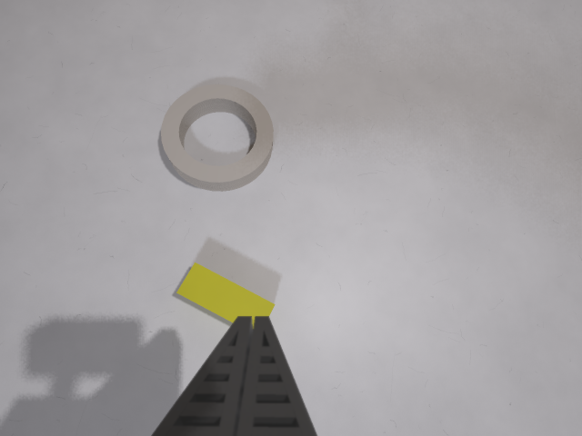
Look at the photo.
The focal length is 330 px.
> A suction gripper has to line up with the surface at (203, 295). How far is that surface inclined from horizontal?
0°
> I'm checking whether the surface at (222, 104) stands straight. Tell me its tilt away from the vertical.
0°
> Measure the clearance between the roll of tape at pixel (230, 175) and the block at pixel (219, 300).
0.077m
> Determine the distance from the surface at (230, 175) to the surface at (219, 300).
0.116m
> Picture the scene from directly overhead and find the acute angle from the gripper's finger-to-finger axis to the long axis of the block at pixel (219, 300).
26°
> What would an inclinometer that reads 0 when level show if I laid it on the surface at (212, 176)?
1°
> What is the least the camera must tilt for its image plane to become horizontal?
17°
